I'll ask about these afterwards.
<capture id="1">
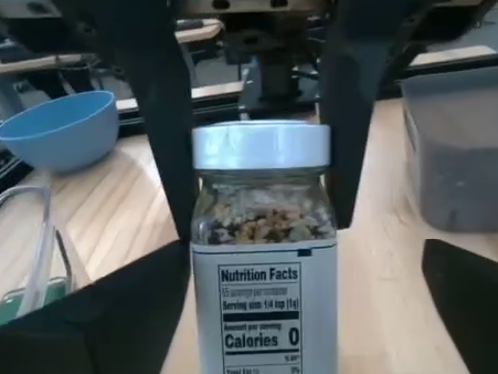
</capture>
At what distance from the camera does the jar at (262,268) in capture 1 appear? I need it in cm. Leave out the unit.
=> 9.4
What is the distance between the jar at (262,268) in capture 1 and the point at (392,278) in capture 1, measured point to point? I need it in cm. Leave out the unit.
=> 18.3
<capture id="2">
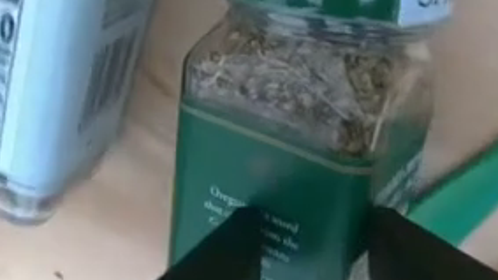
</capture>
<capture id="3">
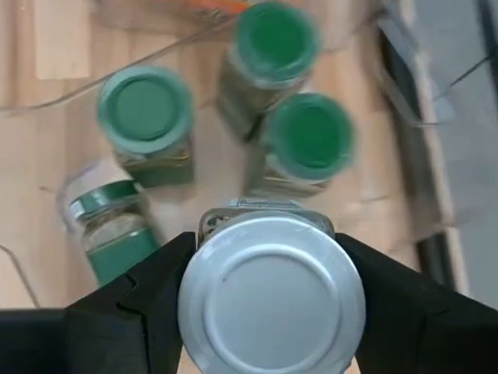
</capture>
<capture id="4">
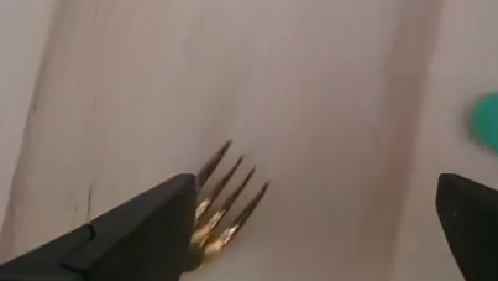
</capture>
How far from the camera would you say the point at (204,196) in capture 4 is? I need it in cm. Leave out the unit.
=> 14.2
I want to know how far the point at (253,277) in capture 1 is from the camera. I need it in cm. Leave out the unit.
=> 9.4
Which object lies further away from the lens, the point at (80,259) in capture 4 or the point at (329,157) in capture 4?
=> point at (329,157) in capture 4
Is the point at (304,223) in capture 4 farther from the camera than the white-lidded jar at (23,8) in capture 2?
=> yes
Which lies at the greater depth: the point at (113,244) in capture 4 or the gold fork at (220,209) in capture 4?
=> gold fork at (220,209) in capture 4
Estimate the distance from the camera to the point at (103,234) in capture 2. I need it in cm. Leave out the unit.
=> 17.5
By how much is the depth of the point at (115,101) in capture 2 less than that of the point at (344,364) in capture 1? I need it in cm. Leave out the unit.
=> 6.7
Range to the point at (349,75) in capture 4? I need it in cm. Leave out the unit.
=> 13.5
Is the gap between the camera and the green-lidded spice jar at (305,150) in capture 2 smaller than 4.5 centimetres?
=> no
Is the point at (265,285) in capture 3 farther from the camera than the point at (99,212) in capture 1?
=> no
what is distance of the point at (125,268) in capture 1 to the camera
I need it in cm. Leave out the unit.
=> 8.6
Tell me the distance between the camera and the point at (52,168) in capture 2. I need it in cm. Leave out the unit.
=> 11.9
